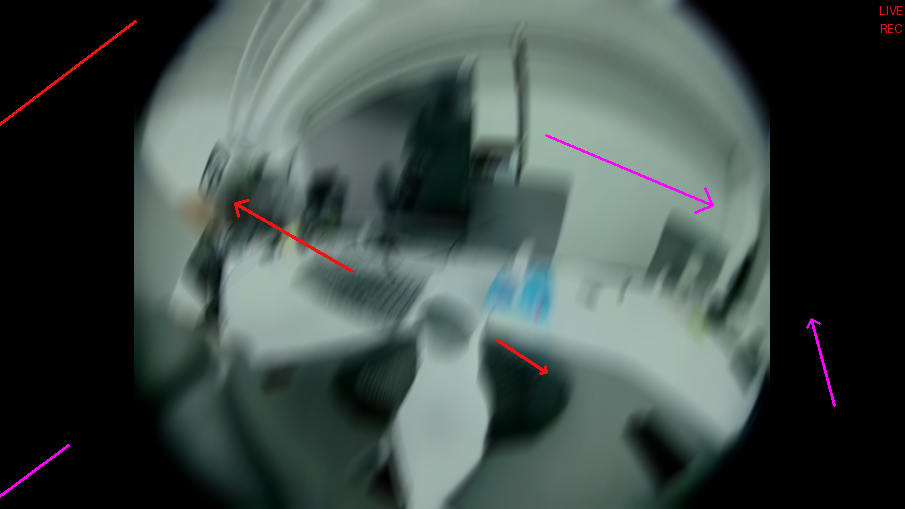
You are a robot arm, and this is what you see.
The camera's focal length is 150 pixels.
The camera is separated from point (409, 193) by thirty-two centimetres.
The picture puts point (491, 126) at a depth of fifty-two centimetres.
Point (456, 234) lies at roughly thirty-three centimetres from the camera.
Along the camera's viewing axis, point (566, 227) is fifty-seven centimetres out.
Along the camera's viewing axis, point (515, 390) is six centimetres out.
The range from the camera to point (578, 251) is fifty-eight centimetres.
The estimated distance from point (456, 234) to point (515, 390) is twenty-nine centimetres.
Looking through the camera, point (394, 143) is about twenty-seven centimetres away.
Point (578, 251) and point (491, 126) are sixty-nine centimetres apart.
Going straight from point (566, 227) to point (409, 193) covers sixty-six centimetres.
